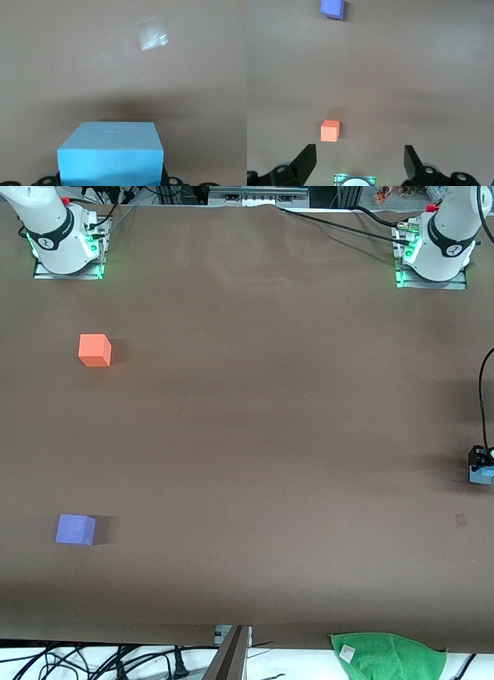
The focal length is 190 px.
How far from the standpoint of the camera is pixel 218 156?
0.639ft

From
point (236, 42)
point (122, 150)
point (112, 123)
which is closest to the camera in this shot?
point (122, 150)

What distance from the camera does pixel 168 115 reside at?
19.3cm

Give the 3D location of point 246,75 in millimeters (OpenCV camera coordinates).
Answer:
(120, -17, 185)

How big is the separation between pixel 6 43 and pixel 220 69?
0.21 meters

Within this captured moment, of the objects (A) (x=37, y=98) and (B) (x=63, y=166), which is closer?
(B) (x=63, y=166)

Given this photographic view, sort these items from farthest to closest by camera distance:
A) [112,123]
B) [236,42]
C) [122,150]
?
[236,42]
[112,123]
[122,150]

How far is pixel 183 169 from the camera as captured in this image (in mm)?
199

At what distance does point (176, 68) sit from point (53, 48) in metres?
0.12

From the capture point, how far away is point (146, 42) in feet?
0.61

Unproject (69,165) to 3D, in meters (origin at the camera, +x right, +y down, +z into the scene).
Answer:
(-0.031, 0.042, 0.113)

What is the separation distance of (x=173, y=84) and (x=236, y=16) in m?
0.09

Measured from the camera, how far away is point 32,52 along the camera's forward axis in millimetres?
193

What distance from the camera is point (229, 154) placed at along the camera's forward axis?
0.19 metres

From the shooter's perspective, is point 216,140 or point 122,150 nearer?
point 122,150

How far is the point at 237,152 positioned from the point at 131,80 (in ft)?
0.43

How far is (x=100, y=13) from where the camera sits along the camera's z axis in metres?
0.18

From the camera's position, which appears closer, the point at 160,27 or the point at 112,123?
the point at 112,123

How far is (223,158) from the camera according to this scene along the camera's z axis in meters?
0.19

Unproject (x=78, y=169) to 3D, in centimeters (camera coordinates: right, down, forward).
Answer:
(-2.6, 4.4, 11.3)

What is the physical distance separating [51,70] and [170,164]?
0.15 metres

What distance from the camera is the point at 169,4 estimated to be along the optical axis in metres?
0.18

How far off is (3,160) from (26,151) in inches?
1.08
